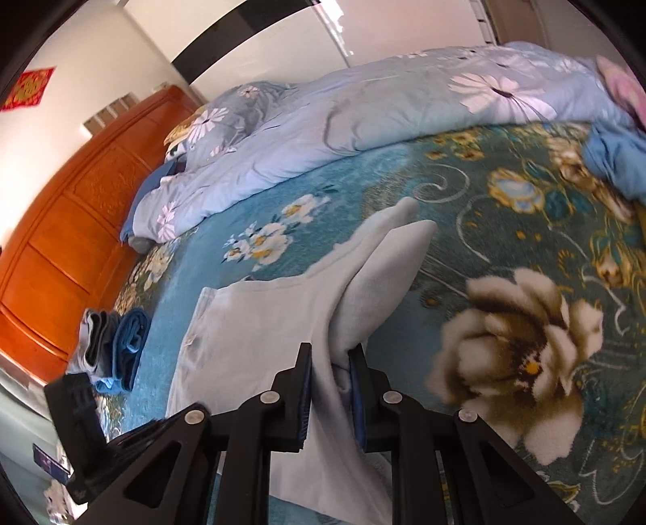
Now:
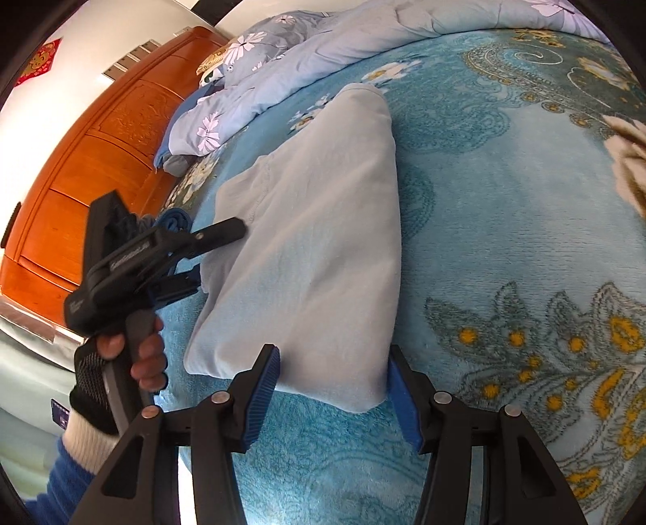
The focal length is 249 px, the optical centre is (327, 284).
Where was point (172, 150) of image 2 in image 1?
[135, 231]
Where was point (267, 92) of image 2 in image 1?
[213, 200]
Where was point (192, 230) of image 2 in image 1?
[150, 333]
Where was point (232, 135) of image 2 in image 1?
[185, 232]
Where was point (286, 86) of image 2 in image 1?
[228, 197]
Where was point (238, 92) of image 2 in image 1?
[193, 186]
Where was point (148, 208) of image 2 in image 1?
[114, 279]
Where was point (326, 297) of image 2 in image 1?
hidden
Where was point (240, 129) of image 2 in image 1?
[191, 227]
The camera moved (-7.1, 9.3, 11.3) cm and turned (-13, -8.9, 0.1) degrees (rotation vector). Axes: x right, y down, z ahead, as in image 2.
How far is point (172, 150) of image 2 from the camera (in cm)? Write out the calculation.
Match in image 1: (135, 231)
Lens distortion: too large to triangulate
Depth ~ 60.3 cm
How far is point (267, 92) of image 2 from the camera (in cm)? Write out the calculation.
Match in image 1: (213, 200)
Lens distortion: too large to triangulate
Depth ~ 42.2 cm
